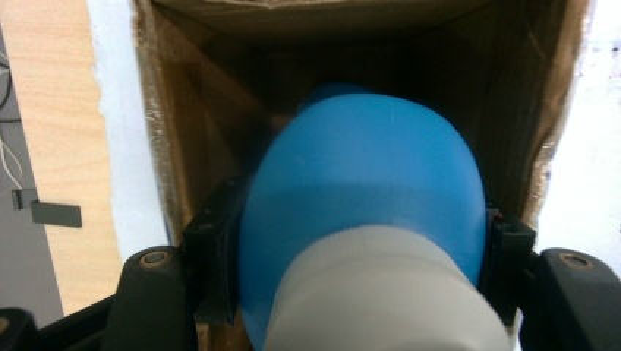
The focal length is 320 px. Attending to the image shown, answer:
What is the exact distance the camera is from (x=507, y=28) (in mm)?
91

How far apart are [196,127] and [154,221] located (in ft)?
0.693

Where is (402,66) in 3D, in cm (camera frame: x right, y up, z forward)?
(6.3, 7.6, 21.9)

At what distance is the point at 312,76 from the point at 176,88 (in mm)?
168

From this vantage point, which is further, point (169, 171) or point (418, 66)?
point (418, 66)

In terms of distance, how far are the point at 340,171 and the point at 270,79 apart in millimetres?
184

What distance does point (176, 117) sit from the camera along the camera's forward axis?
0.272 ft

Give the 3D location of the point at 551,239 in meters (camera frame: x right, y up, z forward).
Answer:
(0.196, -0.051, 0.257)

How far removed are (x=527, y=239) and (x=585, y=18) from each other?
0.051m

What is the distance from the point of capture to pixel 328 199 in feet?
0.216

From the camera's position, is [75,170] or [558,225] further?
[75,170]

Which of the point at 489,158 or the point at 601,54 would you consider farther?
the point at 601,54

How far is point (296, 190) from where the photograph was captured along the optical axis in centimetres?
6.8

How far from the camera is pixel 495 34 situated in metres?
0.098

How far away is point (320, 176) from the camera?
0.067 m

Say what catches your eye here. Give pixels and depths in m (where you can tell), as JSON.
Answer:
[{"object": "white cap", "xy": [381, 291]}, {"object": "box", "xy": [191, 116], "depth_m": 0.093}, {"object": "blue bottle", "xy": [366, 198], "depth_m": 0.065}]

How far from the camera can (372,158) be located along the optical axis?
6.7 centimetres

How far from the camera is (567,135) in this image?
0.235 m
